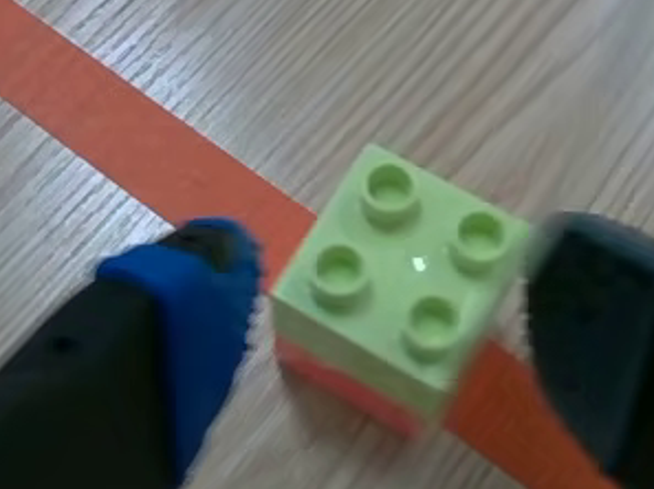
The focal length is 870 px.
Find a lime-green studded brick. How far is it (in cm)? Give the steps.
Position in the image: (401, 274)
Edges: (343, 379), (448, 180)
Apparent size = sqrt((448 - 343)^2 + (379 - 180)^2) = 225 px
Actual size ≈ 3.8 cm
Distance from the camera = focal length * actual size / apparent size = 870 * 3.8 / 225 = 14.7 cm
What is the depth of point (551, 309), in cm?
14.0
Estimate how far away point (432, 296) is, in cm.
13.3
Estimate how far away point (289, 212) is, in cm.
18.0
